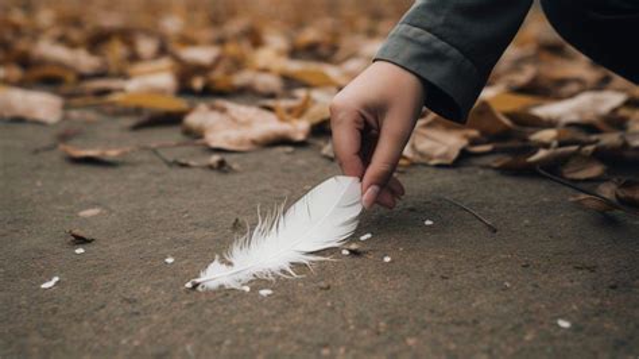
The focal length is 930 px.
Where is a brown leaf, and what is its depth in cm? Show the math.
Pixel: (241, 127)
Edges: (184, 122), (309, 132)
Size in the image = sqrt((309 - 184)**2 + (132 - 122)**2) = 125 px
Real size ~ 14.9 cm
Distance from the camera = focal length * real size / size in the image = 930 * 14.9 / 125 = 110.9 cm
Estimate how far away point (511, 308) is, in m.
0.676
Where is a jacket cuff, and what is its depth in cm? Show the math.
Pixel: (434, 70)
Edges: (392, 30), (473, 104)
Size in the image = sqrt((473 - 392)**2 + (104 - 30)**2) = 110 px
Real size ~ 9.2 cm
Distance from the camera = focal length * real size / size in the image = 930 * 9.2 / 110 = 77.8 cm
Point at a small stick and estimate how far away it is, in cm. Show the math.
Pixel: (473, 213)
Edges: (441, 197), (496, 230)
Size in the image = sqrt((496 - 441)**2 + (230 - 197)**2) = 64 px
Real size ~ 5.5 cm
Distance from the camera = focal length * real size / size in the image = 930 * 5.5 / 64 = 79.9 cm
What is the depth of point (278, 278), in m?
0.730
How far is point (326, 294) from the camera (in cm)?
70.0
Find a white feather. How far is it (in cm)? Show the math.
Pixel: (289, 236)
Edges: (186, 286), (360, 193)
Size in the image = sqrt((360 - 186)**2 + (286 - 193)**2) = 197 px
Real size ~ 16.7 cm
Distance from the camera = focal length * real size / size in the image = 930 * 16.7 / 197 = 78.8 cm
